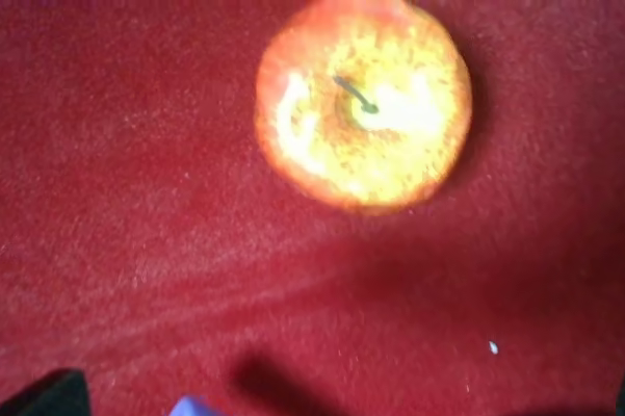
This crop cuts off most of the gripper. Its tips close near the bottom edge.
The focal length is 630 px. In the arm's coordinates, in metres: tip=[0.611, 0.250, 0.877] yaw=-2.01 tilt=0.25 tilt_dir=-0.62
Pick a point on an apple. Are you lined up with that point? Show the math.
Apple: pixel (364, 104)
Spot straight below the gripper: (329, 270)
Gap right in the image ≈ 0.010 m
Gap up in the image ≈ 0.064 m
Image right, in the arm's axes = (cos(yaw), sin(yaw)) = (cos(-2.01), sin(-2.01)) = (-0.425, -0.905)
Image up, in the arm's axes = (-sin(yaw), cos(yaw)) = (0.905, -0.425)
Move = gap right · image right + gap up · image up = 0.010 · (-0.425, -0.905) + 0.064 · (0.905, -0.425) = (0.054, -0.036) m
Target = tip + move = (0.611, 0.250) + (0.054, -0.036) = (0.665, 0.214) m
Distance to move = √(0.054² + (-0.036)²) = 0.065 m
Lined up (within 0.02 m)? 0.065 ≥ 0.02, so no
